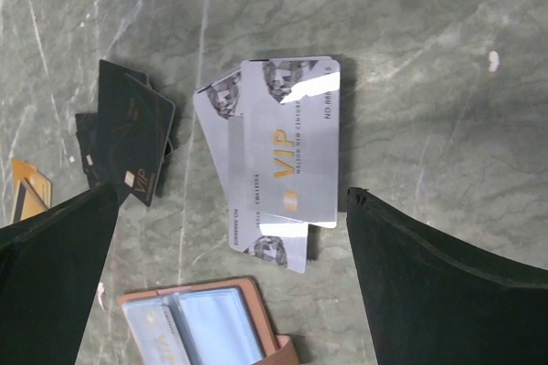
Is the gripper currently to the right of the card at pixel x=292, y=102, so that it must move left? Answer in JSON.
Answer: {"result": false}
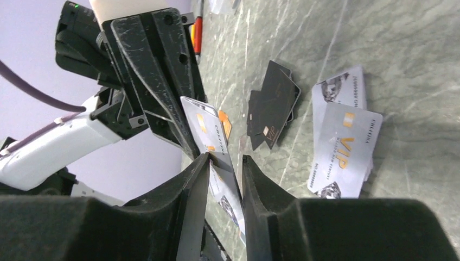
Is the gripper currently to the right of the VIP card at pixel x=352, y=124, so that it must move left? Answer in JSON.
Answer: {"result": false}
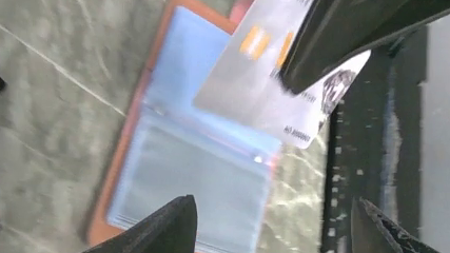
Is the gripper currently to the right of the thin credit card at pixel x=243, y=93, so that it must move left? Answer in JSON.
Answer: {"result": true}
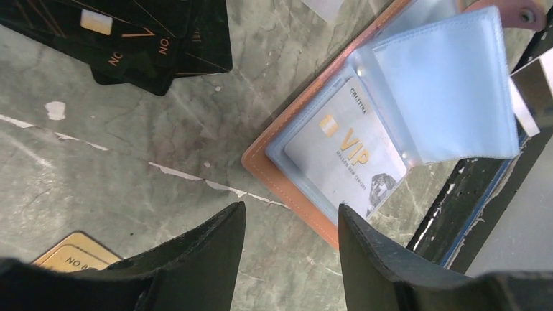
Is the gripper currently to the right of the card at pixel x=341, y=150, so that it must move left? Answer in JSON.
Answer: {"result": false}
